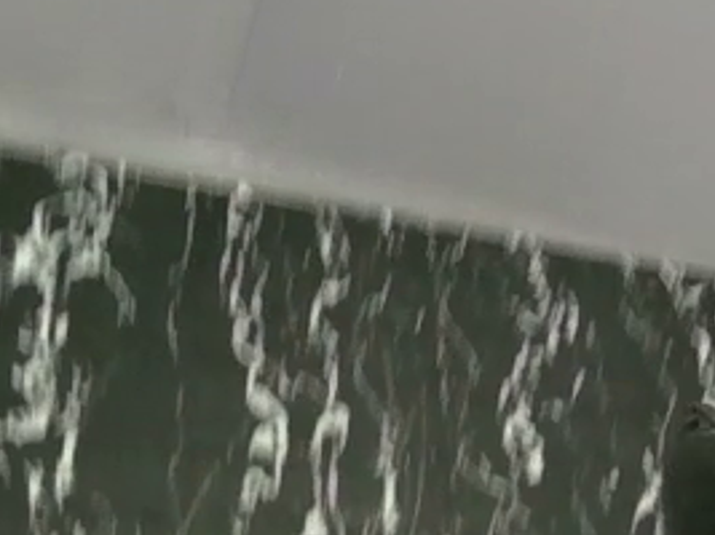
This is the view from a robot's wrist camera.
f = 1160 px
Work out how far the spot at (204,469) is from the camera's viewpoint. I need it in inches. 26.2 in
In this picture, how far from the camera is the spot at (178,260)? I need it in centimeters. 75.3 cm
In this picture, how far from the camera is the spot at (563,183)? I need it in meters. 0.849 m
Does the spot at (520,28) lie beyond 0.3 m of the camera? yes
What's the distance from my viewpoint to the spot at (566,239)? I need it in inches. 34.6 in
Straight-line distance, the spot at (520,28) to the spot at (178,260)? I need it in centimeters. 26.7 cm
